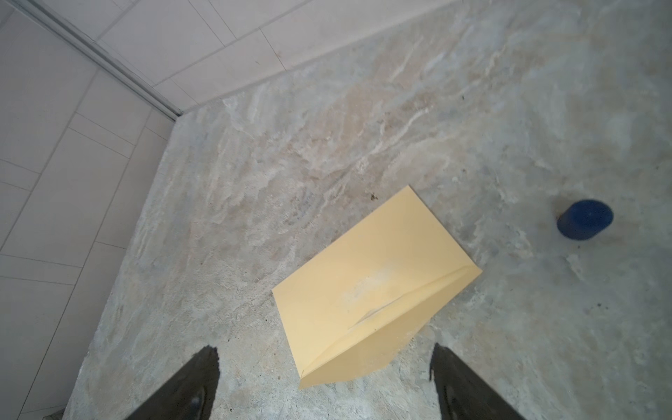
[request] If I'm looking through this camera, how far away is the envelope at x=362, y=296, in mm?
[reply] 267
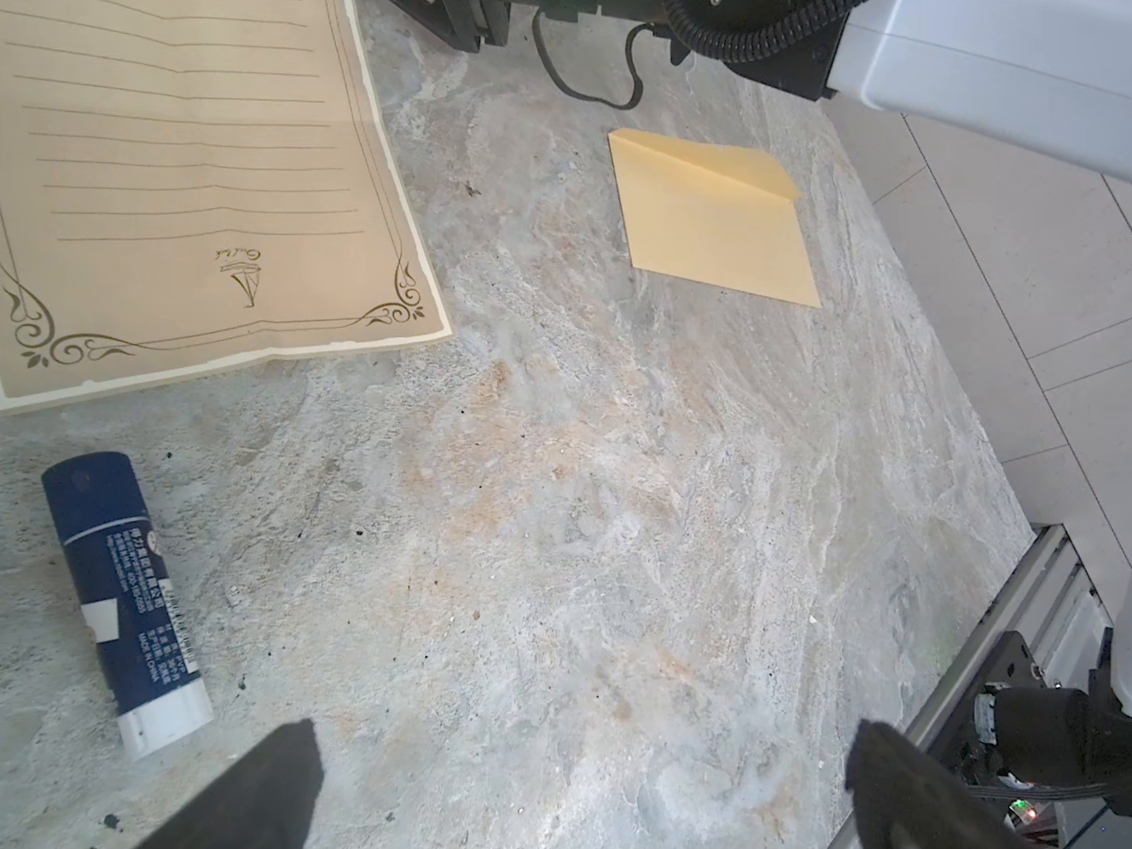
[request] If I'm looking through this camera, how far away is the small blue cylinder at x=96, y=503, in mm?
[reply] 199
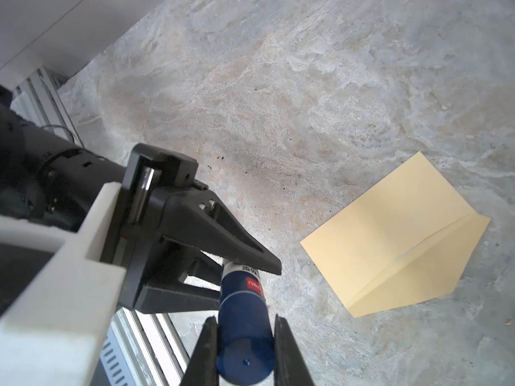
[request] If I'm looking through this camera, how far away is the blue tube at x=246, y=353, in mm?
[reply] 84
